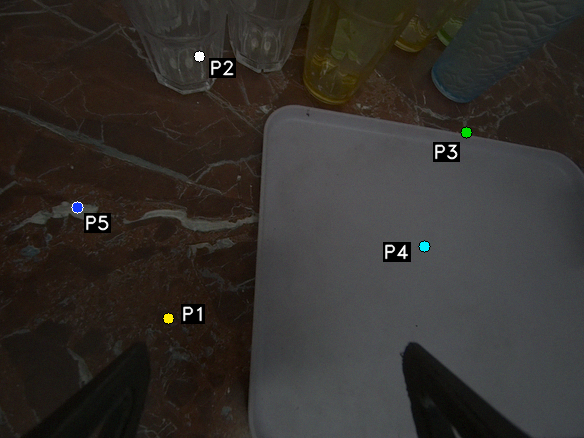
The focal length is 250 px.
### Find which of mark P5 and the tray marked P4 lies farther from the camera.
the tray marked P4

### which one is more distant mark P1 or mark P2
mark P2

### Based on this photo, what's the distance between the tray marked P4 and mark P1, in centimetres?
22.7 cm

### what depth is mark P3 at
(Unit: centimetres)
31.5 cm

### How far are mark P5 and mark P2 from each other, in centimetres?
15.2 cm

